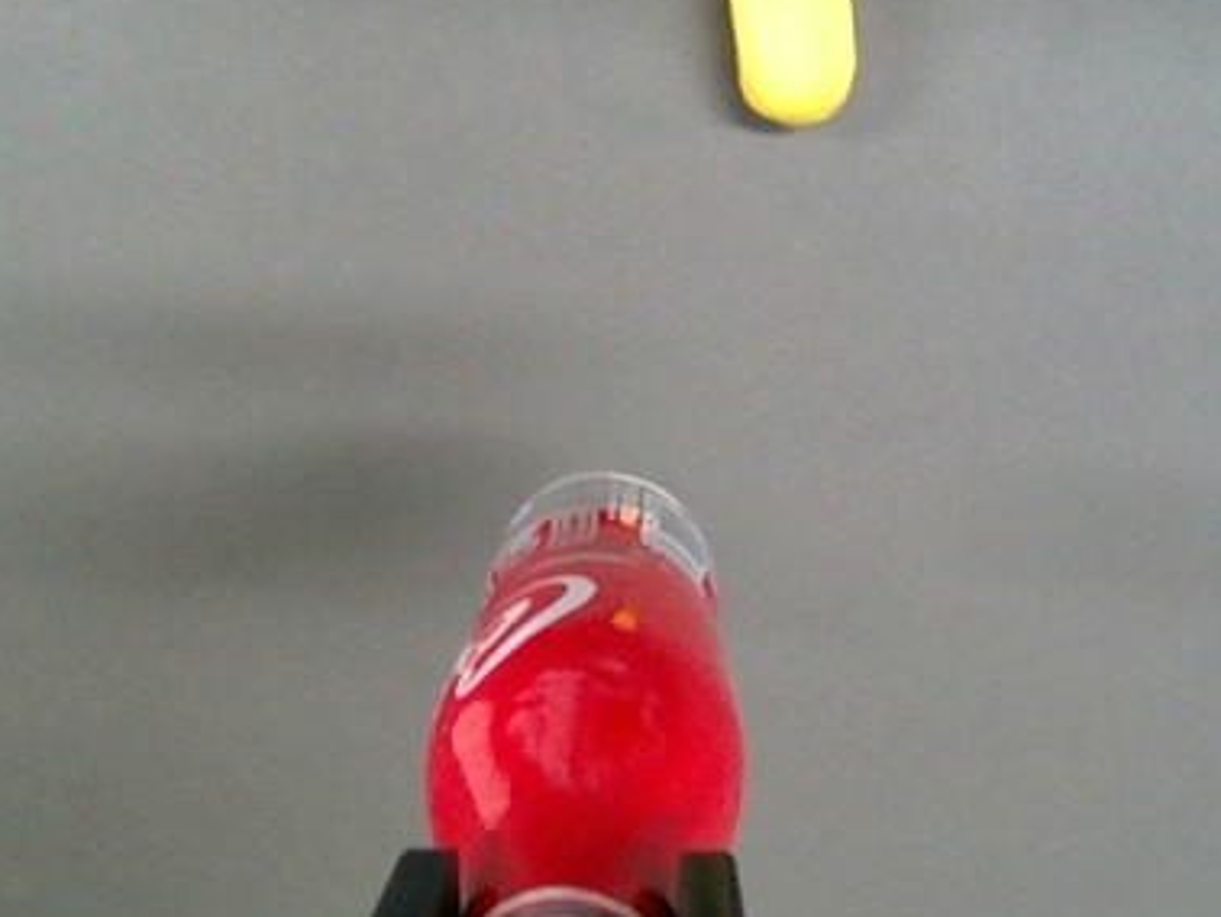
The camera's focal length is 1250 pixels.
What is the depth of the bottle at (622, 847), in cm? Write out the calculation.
True span ≈ 3.8 cm
Edge pixels: (450, 847), (725, 847)
Apparent span = 725 − 450 = 275 px
Depth = focal length × true span / apparent span = 1250 × 3.8 / 275 = 17.3 cm
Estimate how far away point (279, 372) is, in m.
0.538
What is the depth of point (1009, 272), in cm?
51.8
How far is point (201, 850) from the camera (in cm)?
62.3
